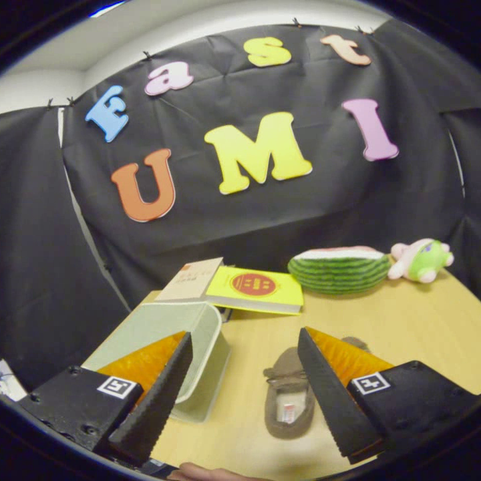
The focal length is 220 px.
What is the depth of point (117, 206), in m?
0.91
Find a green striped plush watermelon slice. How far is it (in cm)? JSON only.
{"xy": [338, 271], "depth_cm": 49.3}
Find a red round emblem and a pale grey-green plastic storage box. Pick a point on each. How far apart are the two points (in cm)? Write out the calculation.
Red round emblem: pixel (254, 284), depth ≈ 60.9 cm
Pale grey-green plastic storage box: pixel (157, 319), depth ≈ 44.8 cm
Gap across the image ≈ 24.5 cm
Depth gap = 60.9 − 44.8 = 16.1 cm
Straight-line distance = √(gap across the image² + depth gap²) = √(24.5² + 16.1²) = 29.3 cm
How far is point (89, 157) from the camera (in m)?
0.84
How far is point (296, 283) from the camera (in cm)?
62.1
